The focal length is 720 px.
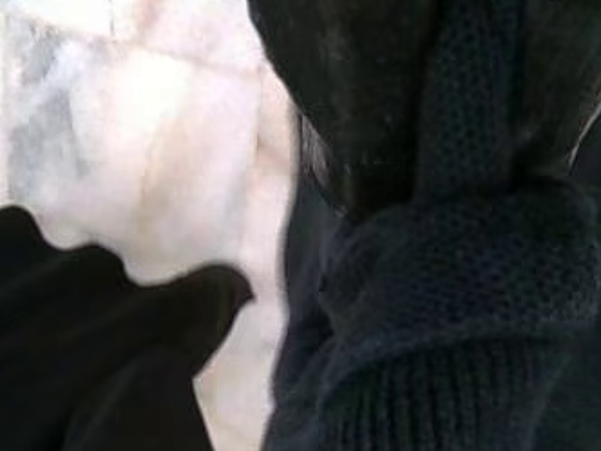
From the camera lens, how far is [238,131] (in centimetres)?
90.6

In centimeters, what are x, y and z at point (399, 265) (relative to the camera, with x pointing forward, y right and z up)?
(6.1, 0.8, -0.3)

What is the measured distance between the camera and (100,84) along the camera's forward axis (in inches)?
37.45

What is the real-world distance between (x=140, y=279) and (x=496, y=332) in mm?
1005

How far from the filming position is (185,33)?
88.9 centimetres

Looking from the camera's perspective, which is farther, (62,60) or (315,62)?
(62,60)

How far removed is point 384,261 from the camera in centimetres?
6.3

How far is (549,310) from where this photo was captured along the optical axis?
0.189 feet

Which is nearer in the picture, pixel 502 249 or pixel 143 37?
pixel 502 249

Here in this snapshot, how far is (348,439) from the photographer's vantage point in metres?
0.062

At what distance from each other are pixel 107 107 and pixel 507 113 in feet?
3.096

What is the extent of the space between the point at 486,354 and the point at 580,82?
0.082ft

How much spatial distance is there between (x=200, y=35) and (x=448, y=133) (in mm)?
859

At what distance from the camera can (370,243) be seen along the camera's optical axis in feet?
0.214

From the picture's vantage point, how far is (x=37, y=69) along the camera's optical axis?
977mm

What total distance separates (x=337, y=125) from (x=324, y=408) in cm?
2.6

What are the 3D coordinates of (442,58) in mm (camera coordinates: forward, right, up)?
(59, 12, 14)

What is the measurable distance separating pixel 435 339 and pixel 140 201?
0.956 metres

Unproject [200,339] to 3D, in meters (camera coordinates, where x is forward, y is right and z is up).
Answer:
(0.785, -0.105, -0.123)

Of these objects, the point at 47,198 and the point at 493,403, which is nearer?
the point at 493,403

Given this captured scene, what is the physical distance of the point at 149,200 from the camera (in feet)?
3.227
